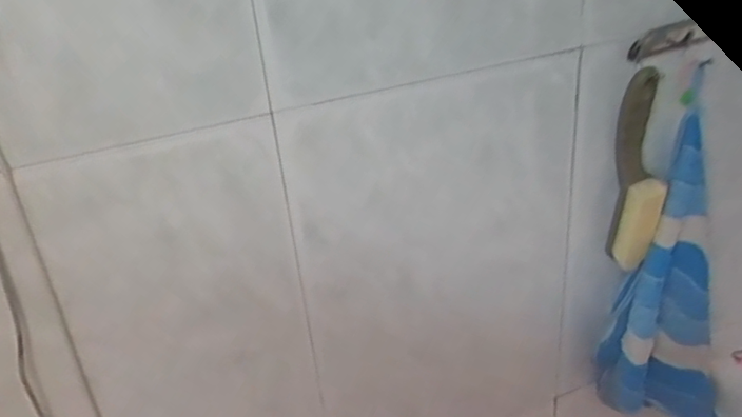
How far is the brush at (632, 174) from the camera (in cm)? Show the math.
Opposite edges: (649, 66), (631, 271)
Physical size across the view ≈ 22.2 cm
Apparent size = √((649 − 631)² + (271 − 66)²) = 206 px
Focal length ≈ 620 px
Depth = focal length × physical size / apparent size = 620 × 22.2 / 206 = 66.8 cm
